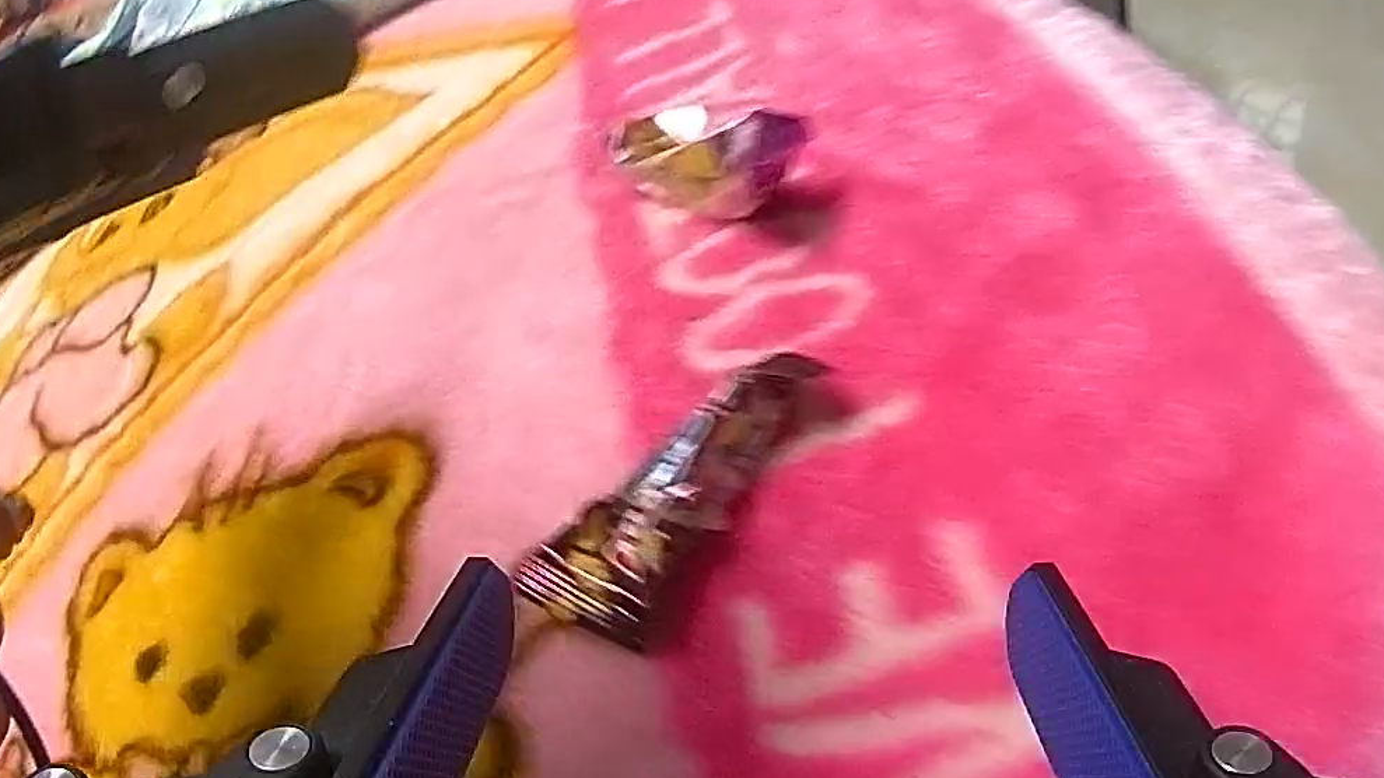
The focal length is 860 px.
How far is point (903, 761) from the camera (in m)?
0.14
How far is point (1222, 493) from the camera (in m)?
0.15
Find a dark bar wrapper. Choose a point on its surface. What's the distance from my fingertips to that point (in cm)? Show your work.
Where the fingertips would meet: pixel (767, 598), depth ≈ 12.9 cm
Dark bar wrapper: pixel (599, 575), depth ≈ 17.0 cm
Ahead = object depth - fingertip depth = 17.0 - 12.9 = 4.1 cm
Right of the fingertips ≈ -3.4 cm
Down from the fingertips ≈ 0.7 cm
Straight-line distance = sqrt(ahead^2 + right^2 + down^2) = sqrt(4.1^2 + (-3.4)^2 + 0.7^2) = 5.4 cm
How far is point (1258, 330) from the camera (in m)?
0.18
